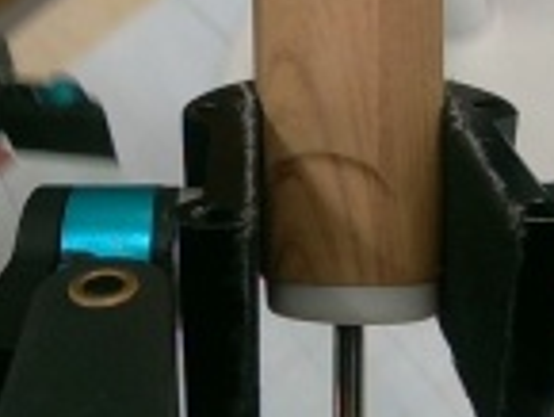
Prompt: Of the spot at pixel (x=170, y=112) and the spot at pixel (x=357, y=36), which has the smaller depth?
Response: The spot at pixel (x=357, y=36), I think.

Prompt: Of the spot at pixel (x=269, y=411) and the spot at pixel (x=349, y=296), which has the smaller depth?
Response: The spot at pixel (x=349, y=296), I think.

Prompt: Of the spot at pixel (x=105, y=342) and the spot at pixel (x=40, y=63), which has the smaller depth?
Response: The spot at pixel (x=105, y=342), I think.

Prompt: I want to know how far the spot at pixel (x=506, y=82) is from the camera.
Response: Depth: 27.8 centimetres.

Prompt: How far would I have to move to get from the spot at pixel (x=269, y=411) to the spot at pixel (x=40, y=63) in a straight line?
Response: My estimate is 28.1 centimetres.

